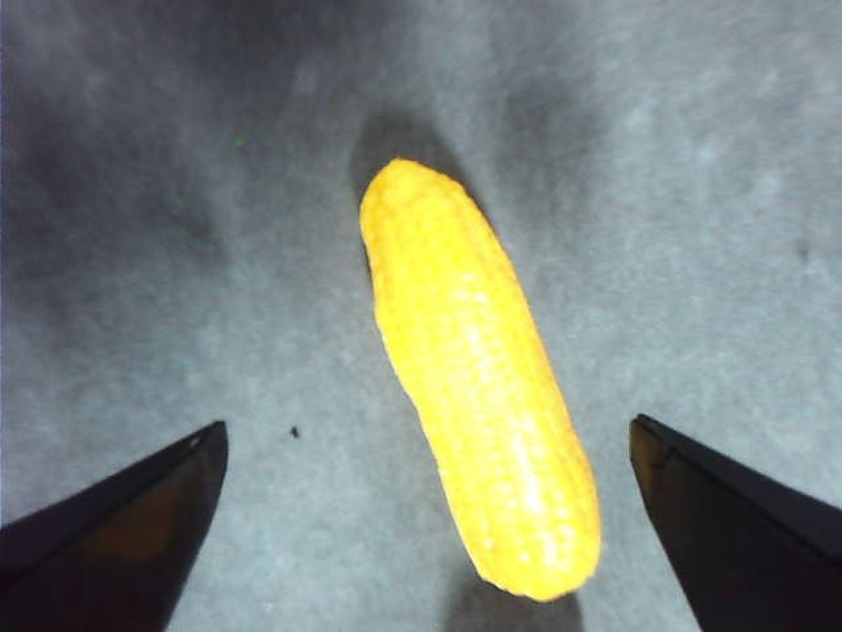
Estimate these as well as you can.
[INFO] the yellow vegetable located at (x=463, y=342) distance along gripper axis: 3.5 centimeters
